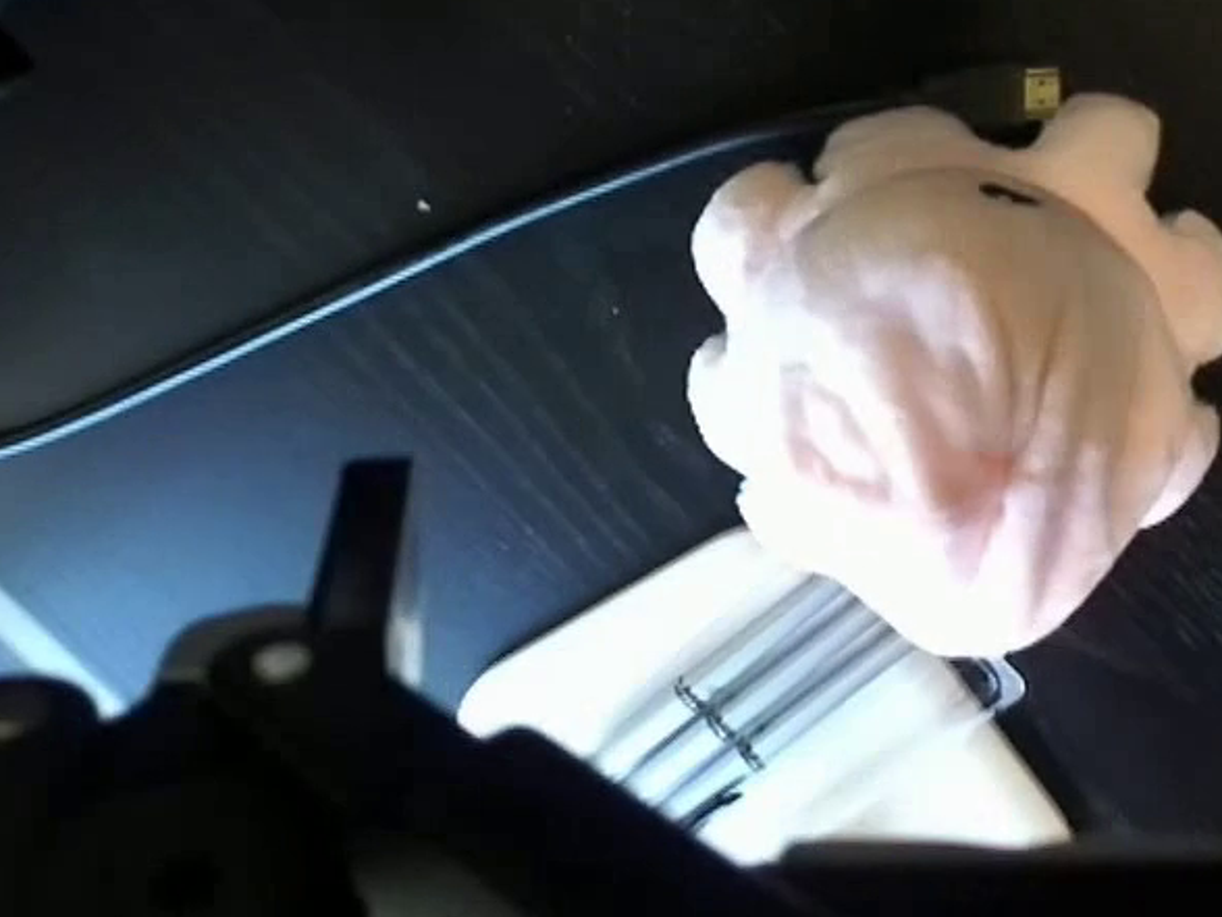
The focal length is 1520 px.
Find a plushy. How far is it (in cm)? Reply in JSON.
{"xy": [957, 423], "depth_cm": 33.6}
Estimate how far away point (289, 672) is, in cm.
11.5
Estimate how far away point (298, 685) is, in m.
0.114
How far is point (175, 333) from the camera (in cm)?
53.8
